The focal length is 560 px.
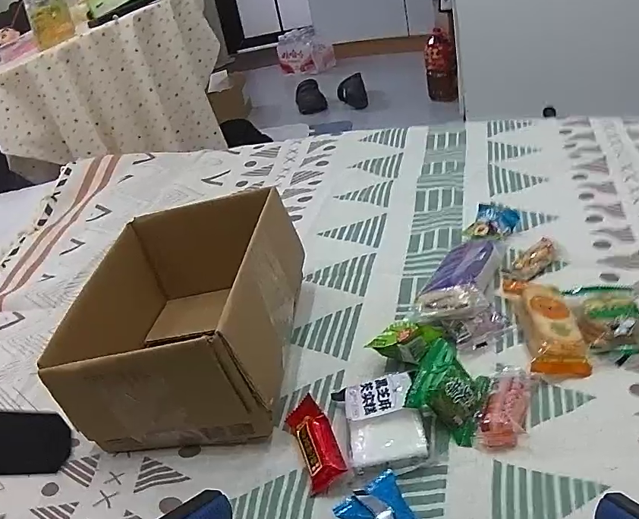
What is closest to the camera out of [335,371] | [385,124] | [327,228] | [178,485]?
[178,485]

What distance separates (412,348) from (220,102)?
204.1 cm

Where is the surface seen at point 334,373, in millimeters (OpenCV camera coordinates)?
(11, 87, 428)

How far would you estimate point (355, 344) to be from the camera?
45.1 cm

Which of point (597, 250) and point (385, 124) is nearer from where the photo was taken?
point (597, 250)

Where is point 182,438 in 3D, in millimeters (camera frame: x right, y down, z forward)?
(-101, 124, 384)

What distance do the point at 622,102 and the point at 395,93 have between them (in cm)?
97.0

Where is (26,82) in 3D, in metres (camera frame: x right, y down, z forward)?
(-0.579, -0.363, 0.966)

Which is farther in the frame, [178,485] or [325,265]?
[325,265]

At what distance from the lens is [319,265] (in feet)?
1.836

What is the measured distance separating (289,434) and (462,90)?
1.638 meters

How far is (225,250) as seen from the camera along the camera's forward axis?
20.67 inches

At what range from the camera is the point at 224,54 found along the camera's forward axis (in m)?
3.529

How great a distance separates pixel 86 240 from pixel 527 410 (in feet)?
2.153

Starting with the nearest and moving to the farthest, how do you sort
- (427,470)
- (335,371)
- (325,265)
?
(427,470), (335,371), (325,265)

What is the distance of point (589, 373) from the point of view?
363mm

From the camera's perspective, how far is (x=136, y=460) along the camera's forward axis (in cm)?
40.0

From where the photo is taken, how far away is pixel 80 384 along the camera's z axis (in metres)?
0.356

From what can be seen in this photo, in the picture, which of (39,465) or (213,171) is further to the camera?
(213,171)

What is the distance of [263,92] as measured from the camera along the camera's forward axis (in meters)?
2.647

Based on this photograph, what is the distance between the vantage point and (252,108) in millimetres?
2491

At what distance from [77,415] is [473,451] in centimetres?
28.1

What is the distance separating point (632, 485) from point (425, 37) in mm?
2795
